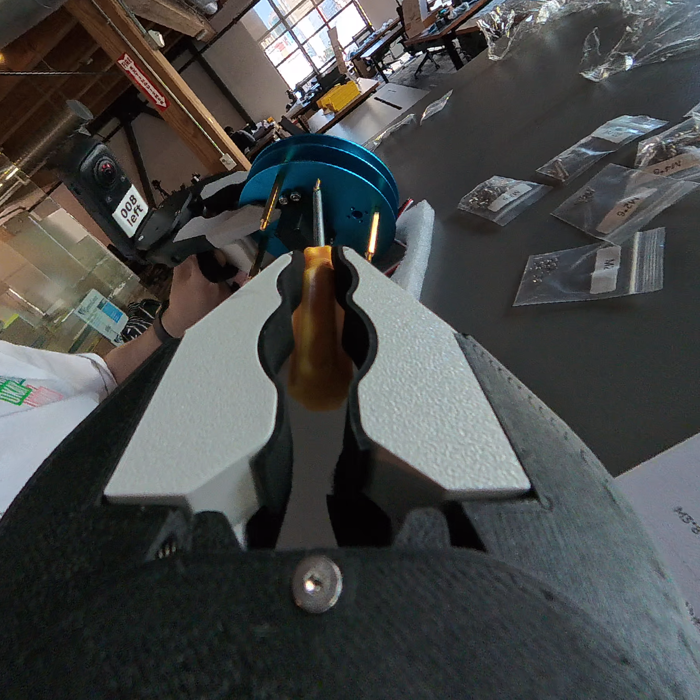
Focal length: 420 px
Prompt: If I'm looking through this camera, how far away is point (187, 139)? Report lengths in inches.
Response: 125.5 inches

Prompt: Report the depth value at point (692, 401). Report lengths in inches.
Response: 5.9 inches

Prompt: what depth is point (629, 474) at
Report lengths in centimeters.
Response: 14.8 centimeters

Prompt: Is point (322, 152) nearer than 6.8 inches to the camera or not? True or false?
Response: false

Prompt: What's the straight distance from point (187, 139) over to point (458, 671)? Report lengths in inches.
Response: 152.3 inches

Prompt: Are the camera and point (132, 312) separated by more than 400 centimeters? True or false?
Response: false

